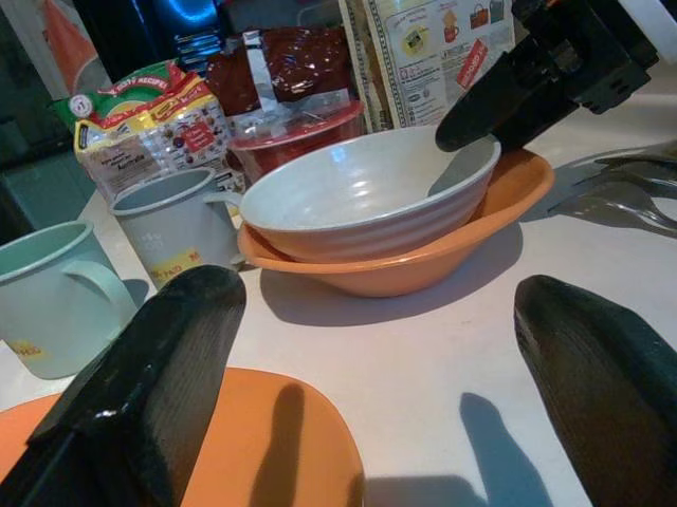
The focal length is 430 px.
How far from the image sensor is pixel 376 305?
256mm

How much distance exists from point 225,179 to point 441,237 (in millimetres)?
303

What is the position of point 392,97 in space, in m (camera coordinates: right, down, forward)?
(0.047, -0.143, 0.397)

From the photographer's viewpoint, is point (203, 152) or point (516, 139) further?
point (203, 152)

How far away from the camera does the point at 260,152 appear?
35.8cm

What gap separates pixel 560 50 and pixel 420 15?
20.1cm

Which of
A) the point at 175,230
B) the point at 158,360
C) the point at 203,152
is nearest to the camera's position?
the point at 158,360

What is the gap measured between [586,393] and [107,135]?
17.88 inches

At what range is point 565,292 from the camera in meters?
0.086

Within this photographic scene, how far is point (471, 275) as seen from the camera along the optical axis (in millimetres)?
256

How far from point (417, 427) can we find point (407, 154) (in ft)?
0.654

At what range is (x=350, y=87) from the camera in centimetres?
44.3

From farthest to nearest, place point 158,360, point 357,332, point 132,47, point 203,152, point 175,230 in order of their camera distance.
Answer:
point 132,47 > point 203,152 > point 175,230 > point 357,332 > point 158,360

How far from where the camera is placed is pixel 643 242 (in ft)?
0.787

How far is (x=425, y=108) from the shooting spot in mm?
401

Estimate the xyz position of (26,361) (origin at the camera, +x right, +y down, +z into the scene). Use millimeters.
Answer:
(-202, 71, 275)

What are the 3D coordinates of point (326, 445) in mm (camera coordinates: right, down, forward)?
(-6, 73, 163)

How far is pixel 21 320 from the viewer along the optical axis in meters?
0.257

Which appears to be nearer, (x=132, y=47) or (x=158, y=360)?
(x=158, y=360)

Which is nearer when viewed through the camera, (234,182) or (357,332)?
(357,332)

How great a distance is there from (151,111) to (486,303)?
1.244 ft

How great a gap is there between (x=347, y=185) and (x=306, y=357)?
0.144 metres

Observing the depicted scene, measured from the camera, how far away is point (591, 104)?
21.7cm
